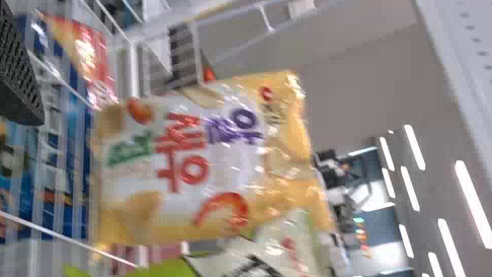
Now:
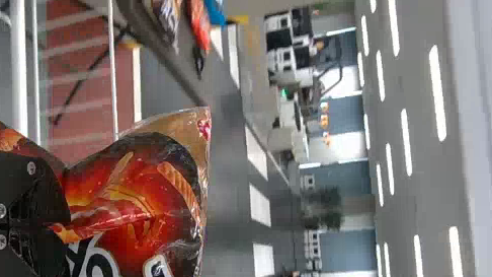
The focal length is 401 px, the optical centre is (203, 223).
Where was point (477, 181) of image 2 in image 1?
out of view
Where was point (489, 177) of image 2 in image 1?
out of view
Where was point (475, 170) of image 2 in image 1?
out of view
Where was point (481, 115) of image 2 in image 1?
out of view
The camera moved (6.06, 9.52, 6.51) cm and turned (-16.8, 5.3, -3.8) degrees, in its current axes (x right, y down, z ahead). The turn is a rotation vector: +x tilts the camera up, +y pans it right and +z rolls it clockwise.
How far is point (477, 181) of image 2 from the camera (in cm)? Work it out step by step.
Match in image 1: out of view, so can't triangulate
Depth by eye ≈ 24.4 cm
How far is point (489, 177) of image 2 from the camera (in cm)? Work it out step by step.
Match in image 1: out of view, so can't triangulate
Depth by eye ≈ 24.3 cm
